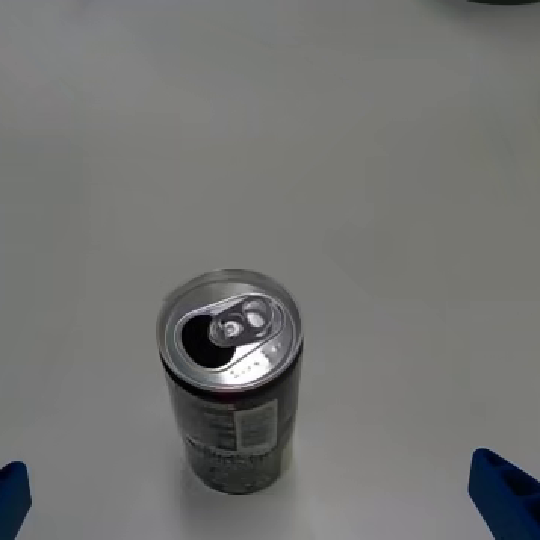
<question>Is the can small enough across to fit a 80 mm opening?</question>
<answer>Yes.</answer>
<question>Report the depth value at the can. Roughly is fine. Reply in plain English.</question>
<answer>Maybe 201 mm.</answer>
